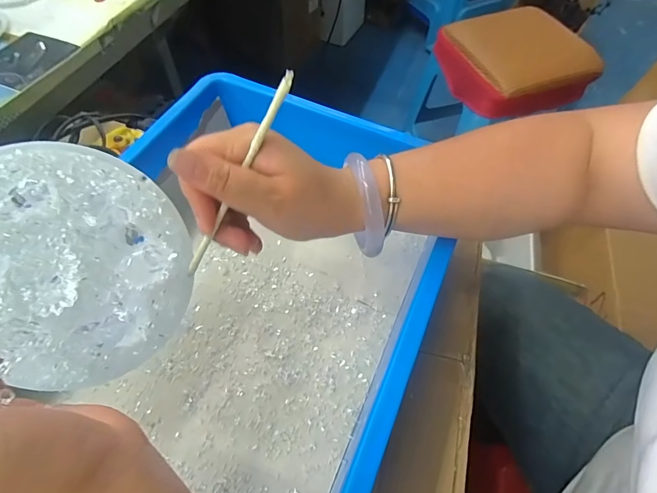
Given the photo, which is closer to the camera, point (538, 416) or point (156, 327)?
point (156, 327)

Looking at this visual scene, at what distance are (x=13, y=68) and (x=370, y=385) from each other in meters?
0.50

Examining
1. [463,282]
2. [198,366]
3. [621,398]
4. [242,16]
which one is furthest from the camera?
[242,16]

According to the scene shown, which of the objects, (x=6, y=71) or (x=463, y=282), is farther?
(x=6, y=71)

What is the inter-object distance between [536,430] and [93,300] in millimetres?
471

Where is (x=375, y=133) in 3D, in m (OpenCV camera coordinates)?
(0.043, -0.102, 0.356)

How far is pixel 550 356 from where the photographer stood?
453mm

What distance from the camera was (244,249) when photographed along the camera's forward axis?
22.6cm

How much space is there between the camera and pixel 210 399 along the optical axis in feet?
0.99

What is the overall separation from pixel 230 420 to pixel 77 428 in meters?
0.18

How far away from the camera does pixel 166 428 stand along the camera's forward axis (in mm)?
289

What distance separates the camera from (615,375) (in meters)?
0.41

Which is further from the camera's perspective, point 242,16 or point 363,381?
point 242,16

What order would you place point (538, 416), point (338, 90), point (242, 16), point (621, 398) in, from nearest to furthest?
point (621, 398) → point (538, 416) → point (242, 16) → point (338, 90)

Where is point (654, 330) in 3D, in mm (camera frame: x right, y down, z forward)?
(486, 126, 586)

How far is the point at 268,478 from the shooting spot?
27.3 cm

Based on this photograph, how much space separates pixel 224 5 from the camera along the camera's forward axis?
1419 mm

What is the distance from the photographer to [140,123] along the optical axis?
44.1cm

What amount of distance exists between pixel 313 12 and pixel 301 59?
184 mm

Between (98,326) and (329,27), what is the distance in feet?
5.66

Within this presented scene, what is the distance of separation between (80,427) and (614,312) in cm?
75.3

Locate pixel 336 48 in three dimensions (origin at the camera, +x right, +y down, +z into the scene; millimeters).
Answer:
(36, -859, 1706)

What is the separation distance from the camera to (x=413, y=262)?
0.37m
